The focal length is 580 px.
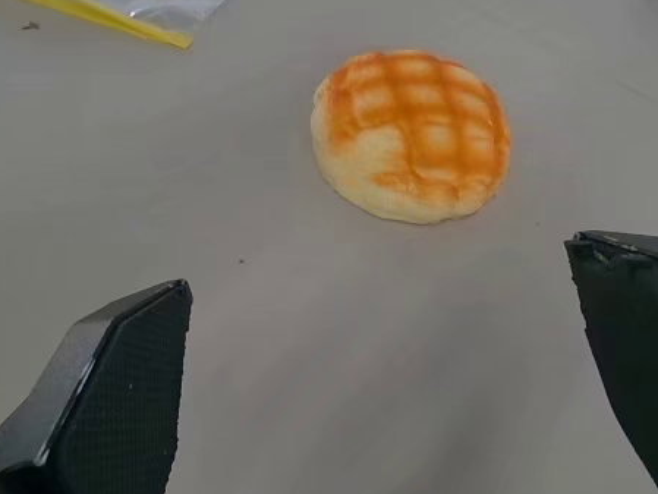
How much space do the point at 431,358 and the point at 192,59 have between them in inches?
7.41

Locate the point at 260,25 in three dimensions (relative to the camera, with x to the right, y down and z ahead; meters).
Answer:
(-0.037, -0.121, 0.310)

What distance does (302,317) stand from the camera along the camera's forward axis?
0.693ft

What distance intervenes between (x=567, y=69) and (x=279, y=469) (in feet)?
0.91

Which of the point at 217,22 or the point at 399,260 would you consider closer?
the point at 399,260

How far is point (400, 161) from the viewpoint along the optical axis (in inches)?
9.13

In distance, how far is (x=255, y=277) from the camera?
0.716 ft

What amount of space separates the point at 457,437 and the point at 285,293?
7.7 cm

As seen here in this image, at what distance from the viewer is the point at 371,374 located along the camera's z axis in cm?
20.0

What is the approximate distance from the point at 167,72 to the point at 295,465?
193 millimetres

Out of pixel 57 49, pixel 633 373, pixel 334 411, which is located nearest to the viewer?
pixel 633 373

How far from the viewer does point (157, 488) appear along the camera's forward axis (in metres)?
0.08

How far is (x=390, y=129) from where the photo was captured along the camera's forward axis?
0.770 feet

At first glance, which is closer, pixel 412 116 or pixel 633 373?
pixel 633 373

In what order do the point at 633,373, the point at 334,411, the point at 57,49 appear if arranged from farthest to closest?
the point at 57,49
the point at 334,411
the point at 633,373

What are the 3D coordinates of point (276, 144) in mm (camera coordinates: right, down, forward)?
(-24, -46, 260)

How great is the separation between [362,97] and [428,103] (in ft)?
0.09

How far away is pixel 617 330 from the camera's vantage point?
0.09 metres

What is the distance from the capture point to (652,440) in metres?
0.08

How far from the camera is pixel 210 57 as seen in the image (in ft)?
0.95

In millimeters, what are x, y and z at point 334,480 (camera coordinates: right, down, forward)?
(2, 70, 177)

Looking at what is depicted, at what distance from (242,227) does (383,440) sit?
9.7cm

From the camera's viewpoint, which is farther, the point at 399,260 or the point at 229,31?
the point at 229,31
